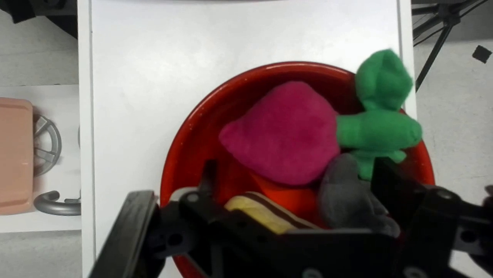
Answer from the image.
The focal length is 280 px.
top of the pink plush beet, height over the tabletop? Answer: 6.2 cm.
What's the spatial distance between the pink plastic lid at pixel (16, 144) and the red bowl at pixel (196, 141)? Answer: 56.3 cm.
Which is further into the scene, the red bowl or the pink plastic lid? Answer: The pink plastic lid.
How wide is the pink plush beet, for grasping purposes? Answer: 5.9 cm.
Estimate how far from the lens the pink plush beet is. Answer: 15.7 cm.
